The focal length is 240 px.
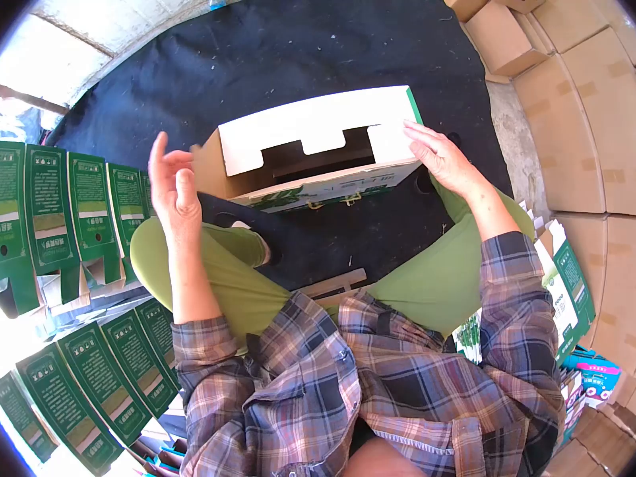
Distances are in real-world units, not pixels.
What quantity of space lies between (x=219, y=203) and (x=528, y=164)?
115.2cm

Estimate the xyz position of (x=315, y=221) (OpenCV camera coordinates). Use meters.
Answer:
(-0.006, -0.051, 0.711)

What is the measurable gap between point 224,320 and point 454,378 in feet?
1.037

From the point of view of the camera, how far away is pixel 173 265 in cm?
27.1

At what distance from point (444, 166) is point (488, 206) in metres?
0.081

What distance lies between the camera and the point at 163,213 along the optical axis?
24.3cm

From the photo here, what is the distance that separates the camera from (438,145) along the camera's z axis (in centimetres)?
29.3

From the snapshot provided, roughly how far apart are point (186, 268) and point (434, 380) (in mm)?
313

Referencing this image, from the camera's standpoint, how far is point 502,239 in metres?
0.254

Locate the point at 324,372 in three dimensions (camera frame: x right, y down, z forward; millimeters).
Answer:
(6, 151, 245)

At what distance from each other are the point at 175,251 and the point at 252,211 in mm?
468

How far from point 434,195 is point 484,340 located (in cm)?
49.9

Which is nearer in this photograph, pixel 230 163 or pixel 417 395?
pixel 417 395

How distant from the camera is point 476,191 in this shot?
269 mm

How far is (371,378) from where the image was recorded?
8.12 inches

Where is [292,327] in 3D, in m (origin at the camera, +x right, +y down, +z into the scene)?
(-0.044, 0.150, 0.392)

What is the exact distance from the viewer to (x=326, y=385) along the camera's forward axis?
22.5cm

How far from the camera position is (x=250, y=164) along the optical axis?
0.384 metres

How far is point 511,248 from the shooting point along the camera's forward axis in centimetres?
24.5
